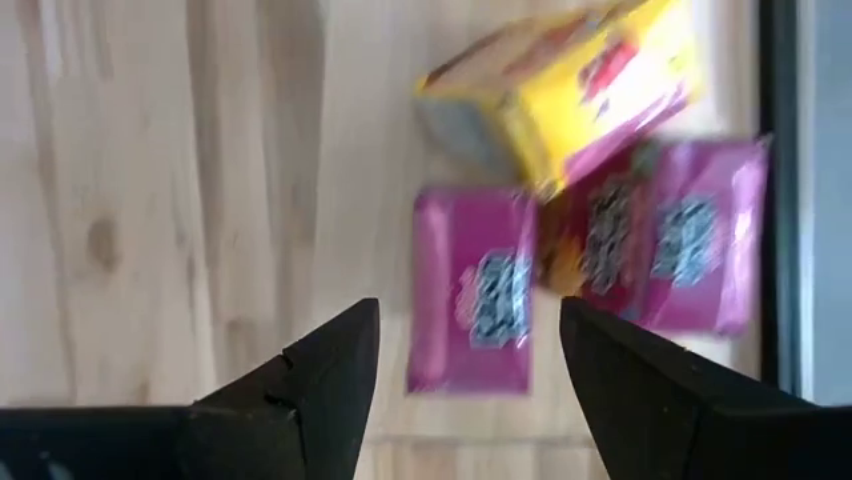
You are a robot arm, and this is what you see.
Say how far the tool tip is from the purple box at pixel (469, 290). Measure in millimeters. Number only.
28
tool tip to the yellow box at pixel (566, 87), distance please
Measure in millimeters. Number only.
78
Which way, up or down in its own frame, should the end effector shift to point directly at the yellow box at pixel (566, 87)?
up
